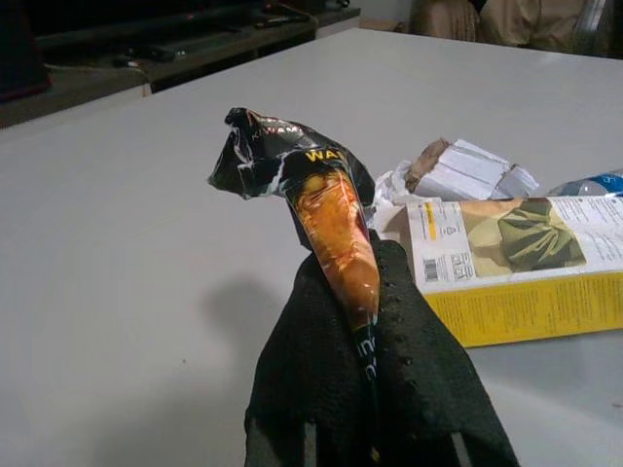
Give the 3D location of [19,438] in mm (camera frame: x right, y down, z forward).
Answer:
(-132, 92, 179)

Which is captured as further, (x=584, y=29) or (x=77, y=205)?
(x=584, y=29)

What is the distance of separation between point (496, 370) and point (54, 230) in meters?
0.319

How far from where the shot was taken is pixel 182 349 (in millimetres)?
217

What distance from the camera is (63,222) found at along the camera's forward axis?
1.024ft

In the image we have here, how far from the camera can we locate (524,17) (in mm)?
1107

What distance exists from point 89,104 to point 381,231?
862 millimetres

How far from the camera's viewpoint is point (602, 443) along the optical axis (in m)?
0.178

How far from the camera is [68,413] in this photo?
18.8cm

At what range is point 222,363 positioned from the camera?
211 mm

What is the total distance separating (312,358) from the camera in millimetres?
61

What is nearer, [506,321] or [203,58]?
[506,321]

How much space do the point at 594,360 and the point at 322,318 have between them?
21.9cm

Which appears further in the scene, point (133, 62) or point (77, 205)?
point (133, 62)

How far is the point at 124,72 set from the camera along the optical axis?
3.103ft

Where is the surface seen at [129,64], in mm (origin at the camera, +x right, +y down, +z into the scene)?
(-460, -428, 995)

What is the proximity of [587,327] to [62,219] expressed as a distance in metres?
0.362

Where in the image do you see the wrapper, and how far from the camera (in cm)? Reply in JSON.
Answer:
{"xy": [320, 209], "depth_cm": 7.5}
